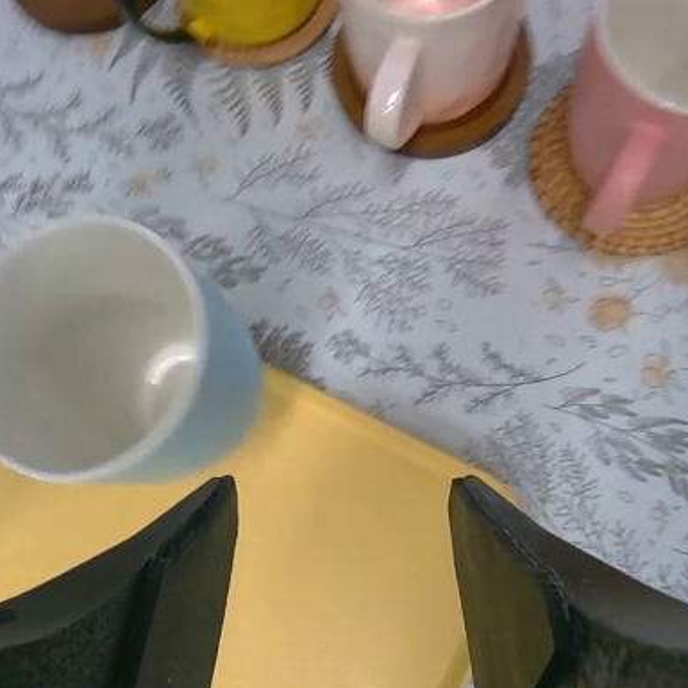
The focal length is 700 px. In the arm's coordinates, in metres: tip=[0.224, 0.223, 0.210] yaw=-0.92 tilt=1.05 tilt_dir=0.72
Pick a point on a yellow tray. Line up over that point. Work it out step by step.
Yellow tray: pixel (342, 665)
Spot straight below the gripper: (396, 515)
Error right in the picture ≈ -0.027 m
Error up in the picture ≈ -0.071 m
Picture right, in the arm's axes = (cos(yaw), sin(yaw)) = (cos(-0.92), sin(-0.92)) = (0.606, -0.796)
Picture up, in the arm's axes = (-sin(yaw), cos(yaw)) = (0.796, 0.606)
Move = error right * picture right + error up * picture up = -0.027 * (0.606, -0.796) + (-0.071) * (0.796, 0.606) = (-0.073, -0.022) m
New position = tip + move = (0.224, 0.223) + (-0.073, -0.022) = (0.151, 0.201) m
Distance to move = sqrt((-0.073)^2 + (-0.022)^2) = 0.076 m
Lined up already (within 0.02 m)? 0.076 >= 0.02, so no
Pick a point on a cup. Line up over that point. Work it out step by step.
Cup: pixel (102, 363)
Spot straight below the gripper: (396, 515)
Error right in the picture ≈ -0.108 m
Error up in the picture ≈ 0.057 m
Picture right, in the arm's axes = (cos(yaw), sin(yaw)) = (cos(-0.92), sin(-0.92)) = (0.606, -0.796)
Picture up, in the arm's axes = (-sin(yaw), cos(yaw)) = (0.796, 0.606)
Move = error right * picture right + error up * picture up = -0.108 * (0.606, -0.796) + 0.057 * (0.796, 0.606) = (-0.020, 0.121) m
New position = tip + move = (0.224, 0.223) + (-0.020, 0.121) = (0.204, 0.344) m
Distance to move = sqrt((-0.020)^2 + 0.121^2) = 0.123 m
Lined up already (within 0.02 m)? 0.123 >= 0.02, so no
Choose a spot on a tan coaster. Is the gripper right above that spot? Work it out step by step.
Tan coaster: pixel (671, 224)
Spot straight below the gripper: (396, 515)
Error right in the picture ≈ 0.141 m
Error up in the picture ≈ 0.146 m
Picture right, in the arm's axes = (cos(yaw), sin(yaw)) = (cos(-0.92), sin(-0.92)) = (0.606, -0.796)
Picture up, in the arm's axes = (-sin(yaw), cos(yaw)) = (0.796, 0.606)
Move = error right * picture right + error up * picture up = 0.141 * (0.606, -0.796) + 0.146 * (0.796, 0.606) = (0.202, -0.024) m
New position = tip + move = (0.224, 0.223) + (0.202, -0.024) = (0.426, 0.199) m
Distance to move = sqrt(0.202^2 + (-0.024)^2) = 0.203 m
Lined up (within 0.02 m)? 0.203 >= 0.02, so no
